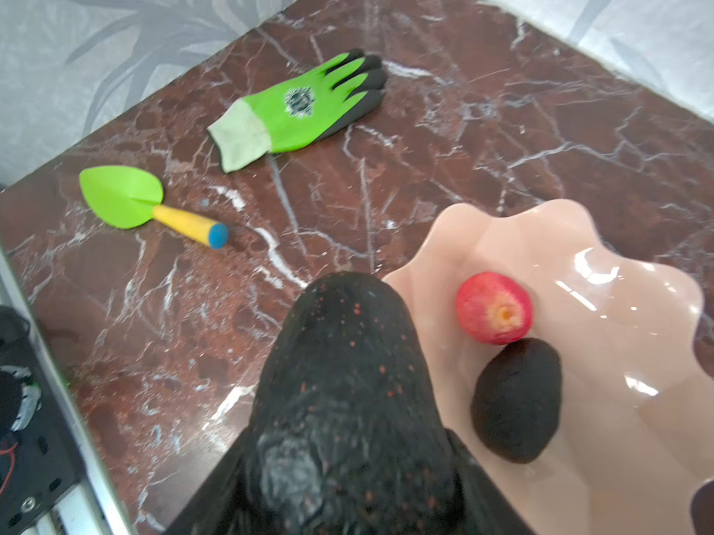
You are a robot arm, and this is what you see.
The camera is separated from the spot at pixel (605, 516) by two hundred eleven millimetres.
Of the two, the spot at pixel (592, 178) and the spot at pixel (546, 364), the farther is the spot at pixel (592, 178).
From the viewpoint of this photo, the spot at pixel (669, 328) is two hundred forty-two millimetres away.
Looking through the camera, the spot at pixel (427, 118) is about three hundred eighty-seven millimetres away.
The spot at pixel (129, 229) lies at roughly three hundred forty millimetres from the camera.
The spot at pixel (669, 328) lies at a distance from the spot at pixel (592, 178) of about one hundred seventy-nine millimetres.
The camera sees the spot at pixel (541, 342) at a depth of two hundred fifty-two millimetres.
